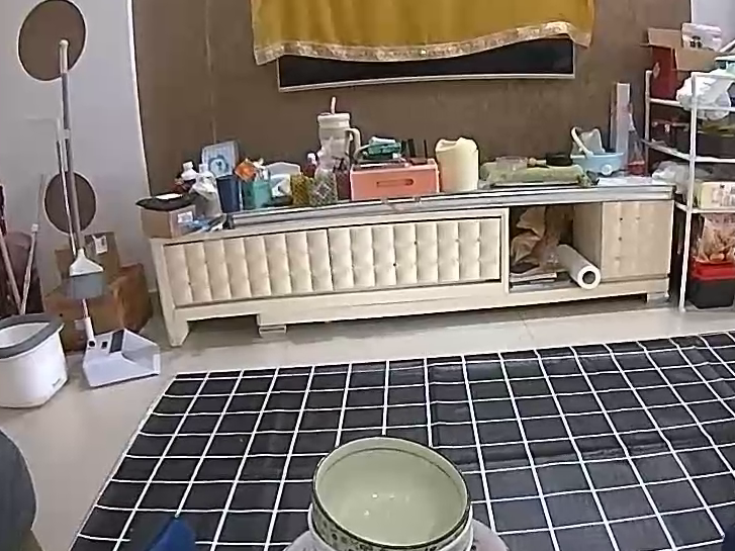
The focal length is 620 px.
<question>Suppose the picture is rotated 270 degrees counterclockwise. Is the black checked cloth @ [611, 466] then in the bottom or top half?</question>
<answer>bottom</answer>
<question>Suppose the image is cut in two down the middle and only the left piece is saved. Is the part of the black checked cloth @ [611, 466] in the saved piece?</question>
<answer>no</answer>
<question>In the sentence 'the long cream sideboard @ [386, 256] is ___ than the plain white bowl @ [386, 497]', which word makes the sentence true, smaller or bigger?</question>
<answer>bigger</answer>
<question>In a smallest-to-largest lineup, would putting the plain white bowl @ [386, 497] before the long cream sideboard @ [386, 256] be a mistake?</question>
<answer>no</answer>
